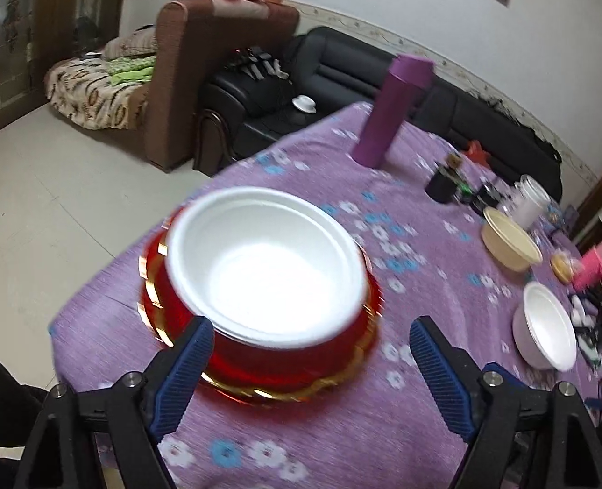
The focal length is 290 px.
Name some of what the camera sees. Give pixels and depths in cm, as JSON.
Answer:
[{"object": "purple tablecloth", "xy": [359, 454], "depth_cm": 18.8}]

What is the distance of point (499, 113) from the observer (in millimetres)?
1274

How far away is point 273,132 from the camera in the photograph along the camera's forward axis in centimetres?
121.5

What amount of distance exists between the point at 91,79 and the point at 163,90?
2.718 feet

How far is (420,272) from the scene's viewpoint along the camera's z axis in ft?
1.167

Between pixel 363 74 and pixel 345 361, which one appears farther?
pixel 363 74

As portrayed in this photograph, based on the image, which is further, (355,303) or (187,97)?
(187,97)

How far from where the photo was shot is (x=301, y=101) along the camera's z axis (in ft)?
4.692

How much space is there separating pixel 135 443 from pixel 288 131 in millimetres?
1327

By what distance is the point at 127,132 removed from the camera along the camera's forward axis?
1.506 m

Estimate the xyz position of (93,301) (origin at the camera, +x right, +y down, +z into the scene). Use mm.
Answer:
(-186, 51, 204)

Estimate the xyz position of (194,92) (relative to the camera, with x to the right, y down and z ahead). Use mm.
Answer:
(-524, -735, 1192)

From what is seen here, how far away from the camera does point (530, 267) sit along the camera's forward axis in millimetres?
439

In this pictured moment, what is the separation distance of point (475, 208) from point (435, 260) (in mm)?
242

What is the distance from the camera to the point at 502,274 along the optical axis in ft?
1.338

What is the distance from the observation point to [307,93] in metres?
1.471

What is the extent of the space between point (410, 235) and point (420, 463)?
307 millimetres

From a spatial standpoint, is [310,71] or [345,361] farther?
[310,71]
